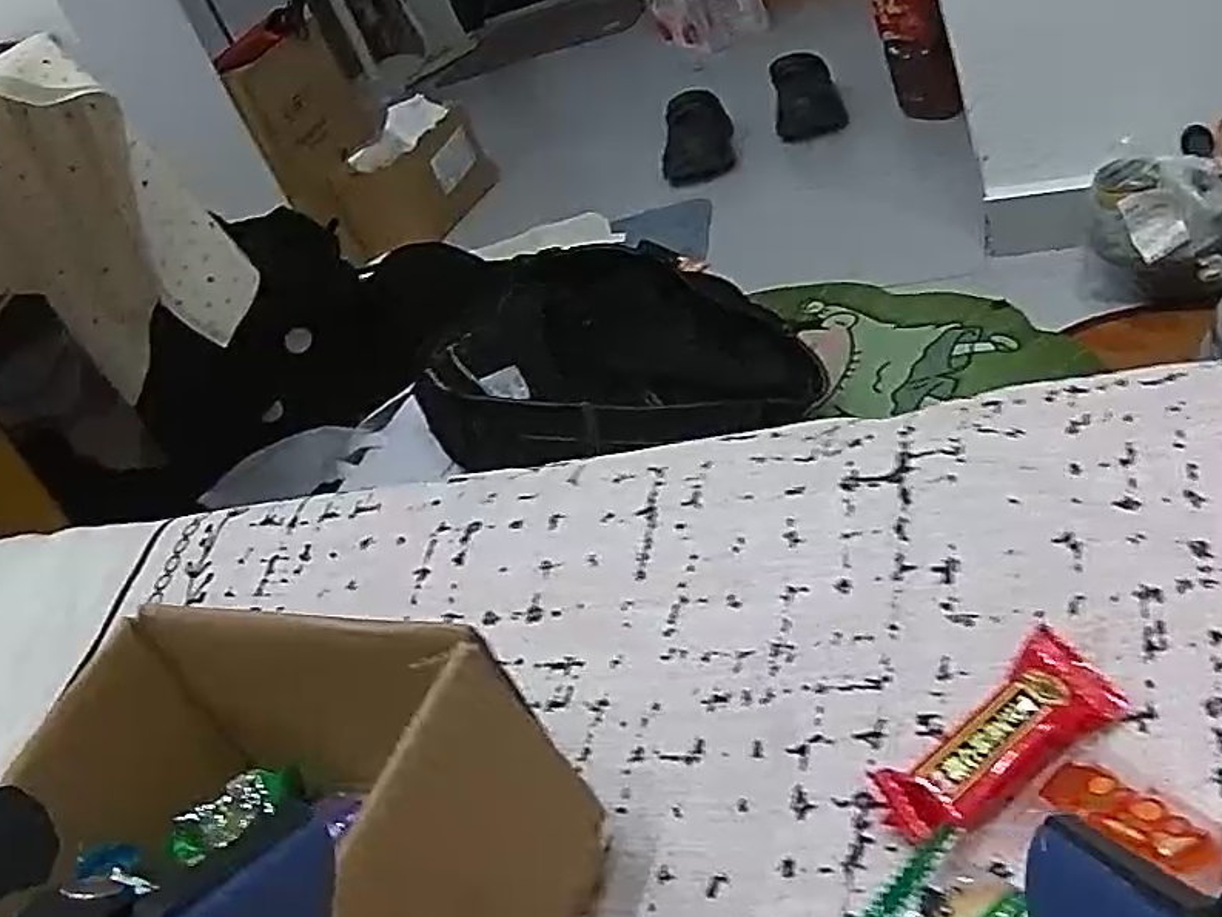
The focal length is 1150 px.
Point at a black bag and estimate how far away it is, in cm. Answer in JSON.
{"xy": [631, 353], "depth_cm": 113.7}
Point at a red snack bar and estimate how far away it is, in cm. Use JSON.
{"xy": [1059, 695], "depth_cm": 30.7}
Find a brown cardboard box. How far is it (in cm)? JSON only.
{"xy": [469, 868], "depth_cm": 27.4}
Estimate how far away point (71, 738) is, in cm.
33.6
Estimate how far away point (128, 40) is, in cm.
149.9
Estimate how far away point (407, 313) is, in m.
1.538
